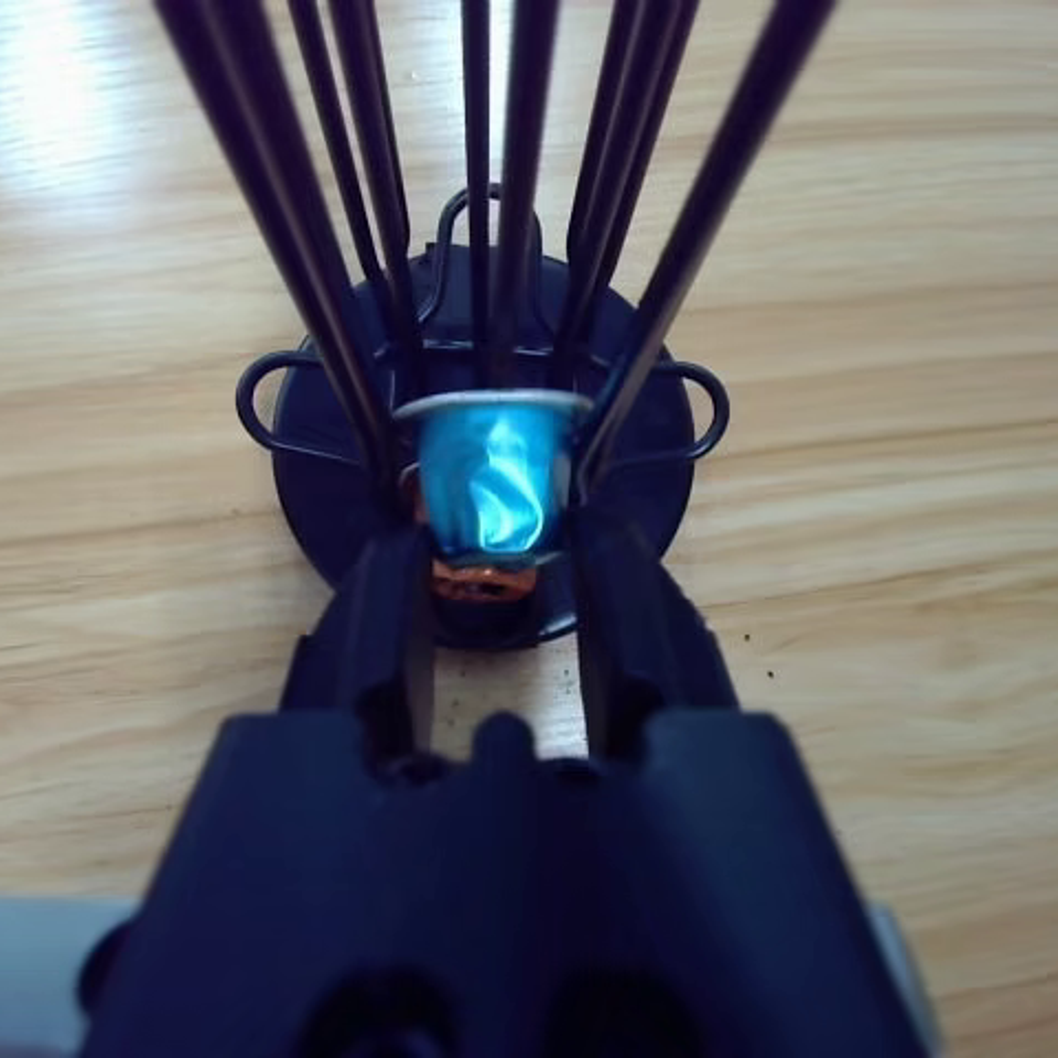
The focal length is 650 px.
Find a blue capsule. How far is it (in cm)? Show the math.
Position in the image: (488, 474)
Endpoints: (492, 391), (492, 563)
Span in pixels = 563 - 391 = 172 px
Actual span ≈ 2.7 cm
Distance from the camera = focal length * actual span / span in pixels = 650 * 2.7 / 172 = 10.2 cm
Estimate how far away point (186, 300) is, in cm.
18.4
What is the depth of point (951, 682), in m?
0.172
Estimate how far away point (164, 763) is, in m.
0.160
